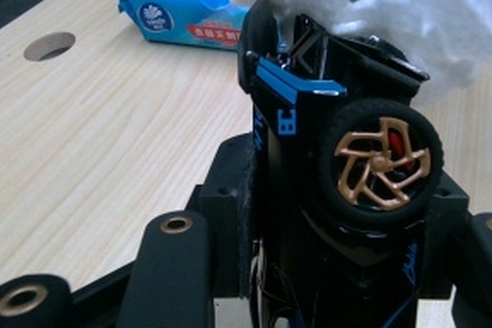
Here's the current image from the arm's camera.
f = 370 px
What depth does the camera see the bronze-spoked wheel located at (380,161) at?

Roughly 7.1 cm.

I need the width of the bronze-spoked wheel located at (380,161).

Something like 2.5 cm.

